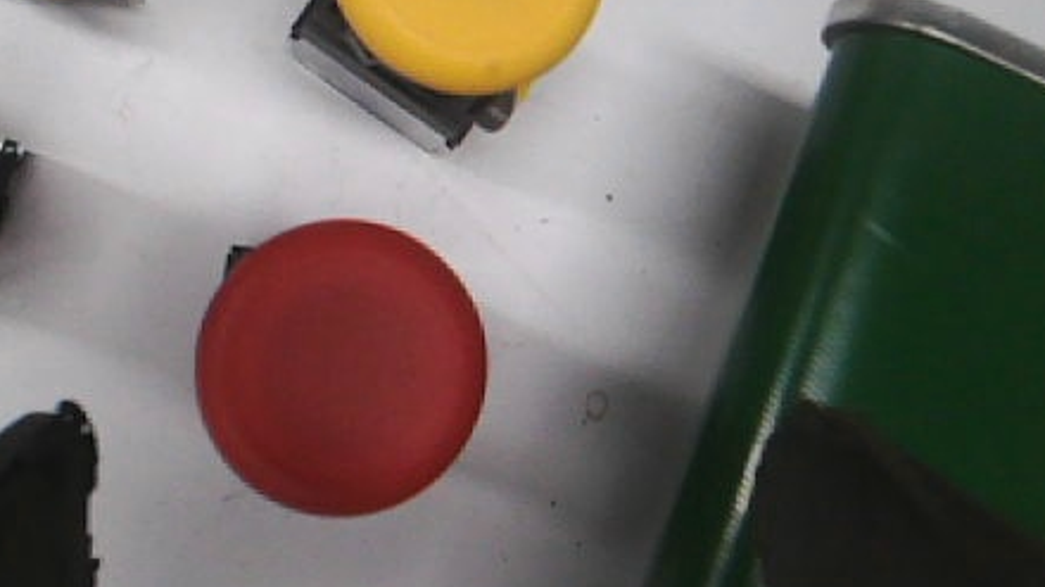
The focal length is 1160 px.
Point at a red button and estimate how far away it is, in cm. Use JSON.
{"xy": [343, 350], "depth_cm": 15.2}
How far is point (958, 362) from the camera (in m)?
0.169
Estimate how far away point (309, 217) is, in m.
0.227
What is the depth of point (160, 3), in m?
0.224
